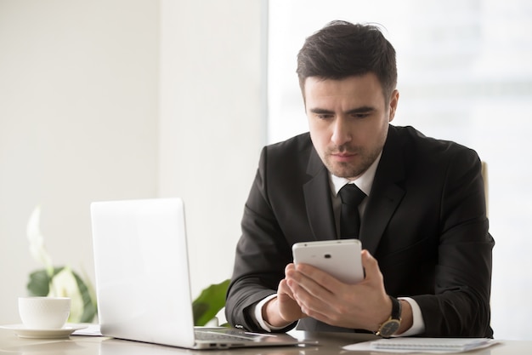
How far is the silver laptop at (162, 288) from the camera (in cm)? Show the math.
Endpoints: (91, 204), (314, 343)
Real size ≈ 40.7 cm
Size in the image = √((314 − 91)² + (343 − 204)²) = 263 px
Focal length ≈ 1370 px
Distance from the camera = focal length × real size ÷ size in the image = 1370 × 40.7 ÷ 263 = 212.0 cm
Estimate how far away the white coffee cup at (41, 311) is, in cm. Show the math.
Endpoints: (18, 312), (69, 312)
Real size ≈ 8.4 cm
Size in the image = 69 − 18 = 51 px
Distance from the camera = focal length × real size ÷ size in the image = 1370 × 8.4 ÷ 51 = 225.6 cm
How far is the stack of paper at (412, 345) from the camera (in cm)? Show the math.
Endpoints: (345, 346), (493, 346)
Real size ≈ 22.3 cm
Size in the image = 493 − 345 = 148 px
Distance from the camera = focal length × real size ÷ size in the image = 1370 × 22.3 ÷ 148 = 206.4 cm
